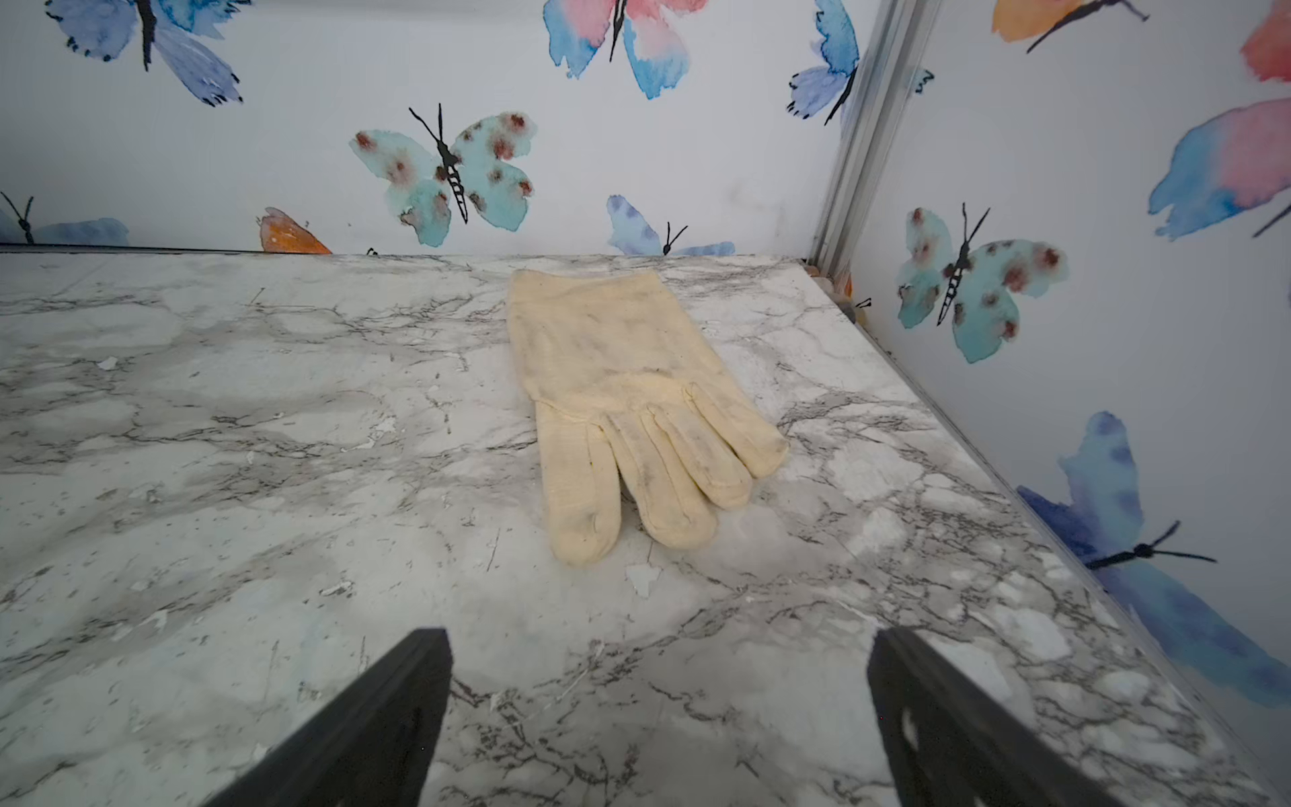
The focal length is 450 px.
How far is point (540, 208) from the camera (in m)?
0.42
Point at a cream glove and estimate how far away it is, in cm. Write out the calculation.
Pixel: (643, 405)
Opposite edges: (536, 423), (736, 384)
Size in pixels = sqrt((736 - 536)^2 + (423 - 384)^2) = 204 px
Real size: about 12.3 cm
Depth = focal length * real size / size in pixels = 450 * 12.3 / 204 = 27.1 cm
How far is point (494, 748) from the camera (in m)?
0.15
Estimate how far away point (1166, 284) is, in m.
0.24
